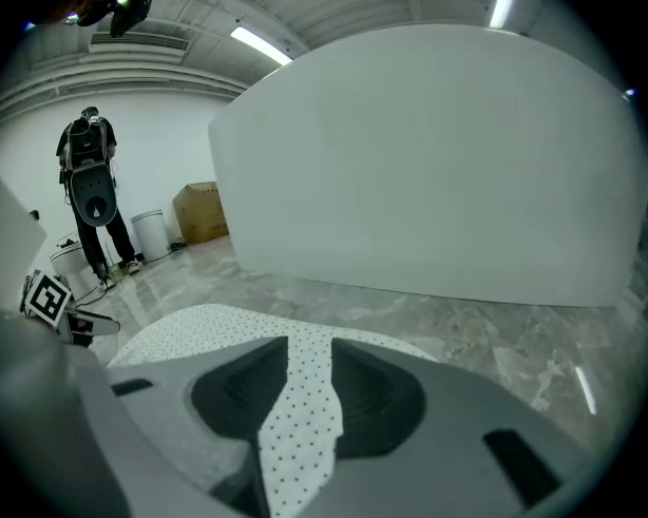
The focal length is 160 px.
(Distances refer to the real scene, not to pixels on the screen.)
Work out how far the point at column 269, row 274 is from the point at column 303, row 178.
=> About 312 millimetres
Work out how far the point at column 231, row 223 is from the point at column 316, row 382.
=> About 545 millimetres
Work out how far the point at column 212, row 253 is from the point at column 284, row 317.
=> About 873 millimetres
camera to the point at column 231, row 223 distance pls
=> About 508 millimetres
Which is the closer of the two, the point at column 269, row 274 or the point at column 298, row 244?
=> The point at column 298, row 244
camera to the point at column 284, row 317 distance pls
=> About 304 millimetres
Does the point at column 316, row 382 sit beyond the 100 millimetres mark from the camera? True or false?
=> True
